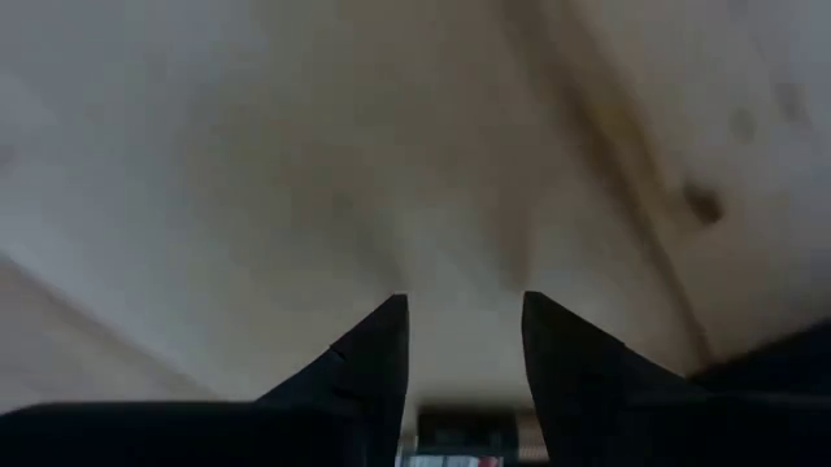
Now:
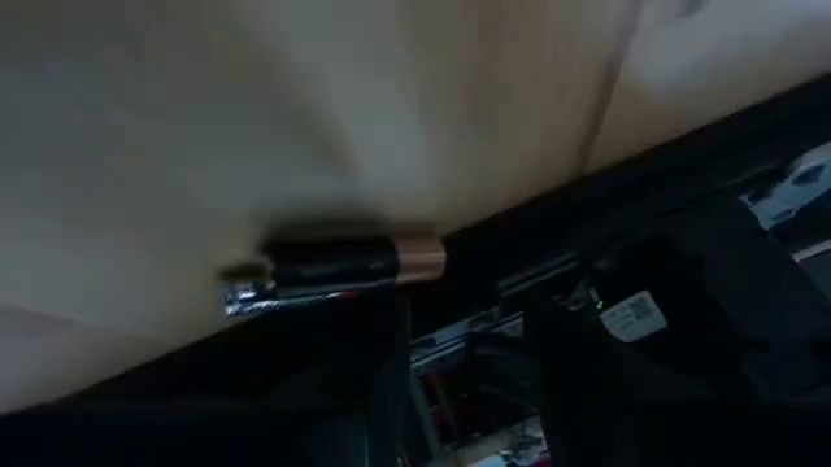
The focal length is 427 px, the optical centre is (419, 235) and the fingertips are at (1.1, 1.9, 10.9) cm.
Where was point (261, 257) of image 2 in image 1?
[419, 420]
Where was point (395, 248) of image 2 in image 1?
[516, 425]
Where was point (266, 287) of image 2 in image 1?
[418, 443]
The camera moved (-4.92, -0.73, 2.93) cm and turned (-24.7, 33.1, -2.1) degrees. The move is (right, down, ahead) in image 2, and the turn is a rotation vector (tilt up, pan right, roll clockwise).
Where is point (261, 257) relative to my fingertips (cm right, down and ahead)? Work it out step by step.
In image 1: (419, 420)
Lens distortion: small
Corrected for the turn = (419, 420) rotated by (24.7, -33.1, 2.1) degrees = (146, 230)
Shift in x = 146 - 261 = -115 px
Pixels from centre = 146 - 419 = -273 px
Depth = (focal length * move right - pixels from centre * move ahead) / shift = (427 * (-4.92) - (-273) * 2.93) / (-115) = (-2100.84 - (-799.89)) / (-115) = -1300.95 / (-115) = 11.3 cm
Right of the camera = (x - centre x) * depth / focal length = (261 - 419) * 11.3 / 427 = -4.2 cm
Down from the camera = (y - centre y) * depth / focal length = (257 - 235) * 11.3 / 427 = 0.6 cm
Offset = (right, down, depth) - fingertips = (-4.2, 0.6, 11.3) - (1.1, 1.9, 10.9) = (-5.3, -1.3, 0.4) cm
Between the fingers? no
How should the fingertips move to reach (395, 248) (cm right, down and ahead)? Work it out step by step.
In image 1: (516, 425)
Lens distortion: small
Corrected for the turn = (516, 425) rotated by (24.7, -33.1, 2.1) degrees = (256, 227)
Shift in x = 256 - 395 = -139 px
Pixels from centre = 256 - 419 = -163 px
Depth = (focal length * move right - pixels from centre * move ahead) / shift = (427 * (-4.92) - (-163) * 2.93) / (-139) = (-2100.84 - (-477.59)) / (-139) = -1623.25 / (-139) = 11.7 cm
Right of the camera = (x - centre x) * depth / focal length = (395 - 419) * 11.7 / 427 = -0.7 cm
Down from the camera = (y - centre y) * depth / focal length = (248 - 235) * 11.7 / 427 = 0.4 cm
Offset = (right, down, depth) - fingertips = (-0.7, 0.4, 11.7) - (1.1, 1.9, 10.9) = (-1.8, -1.5, 0.8) cm
Between the fingers? maybe
